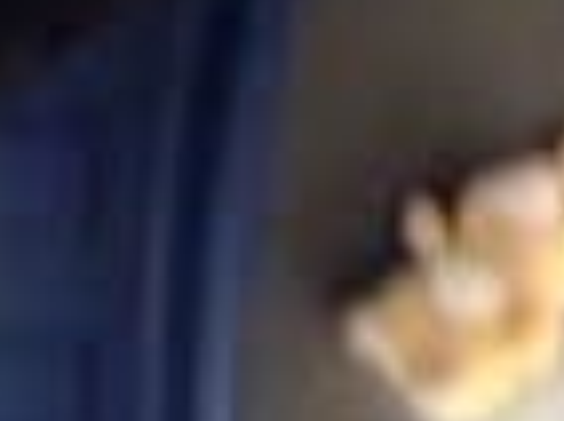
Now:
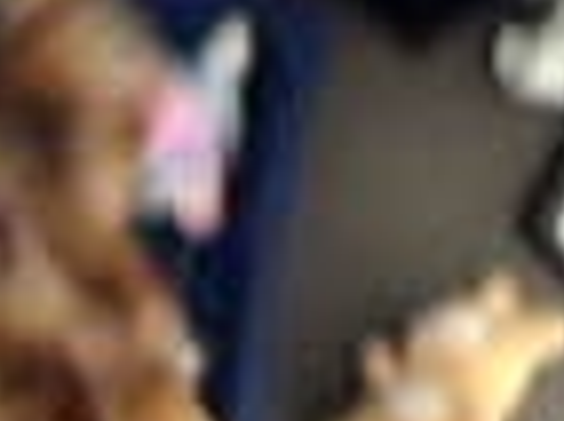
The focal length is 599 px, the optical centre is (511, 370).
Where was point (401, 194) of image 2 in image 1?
[472, 10]
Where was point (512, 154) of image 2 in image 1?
out of view
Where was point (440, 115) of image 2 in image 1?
out of view
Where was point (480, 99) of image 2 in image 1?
out of view
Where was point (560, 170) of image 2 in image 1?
out of view
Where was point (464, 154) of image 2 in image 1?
out of view
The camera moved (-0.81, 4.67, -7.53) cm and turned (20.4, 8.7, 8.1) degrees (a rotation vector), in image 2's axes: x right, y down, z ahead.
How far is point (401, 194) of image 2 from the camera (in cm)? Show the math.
Match in image 1: (472, 10)
Lens distortion: too large to triangulate
Depth by eye: about 36.9 cm
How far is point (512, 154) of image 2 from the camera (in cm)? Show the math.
Match in image 1: out of view, so can't triangulate
Depth by eye: about 42.5 cm
